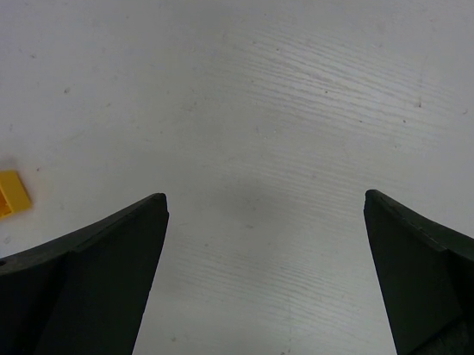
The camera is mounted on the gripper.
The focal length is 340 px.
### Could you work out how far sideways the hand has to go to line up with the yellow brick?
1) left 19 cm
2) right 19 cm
1

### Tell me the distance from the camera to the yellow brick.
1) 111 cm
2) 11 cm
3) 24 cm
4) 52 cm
3

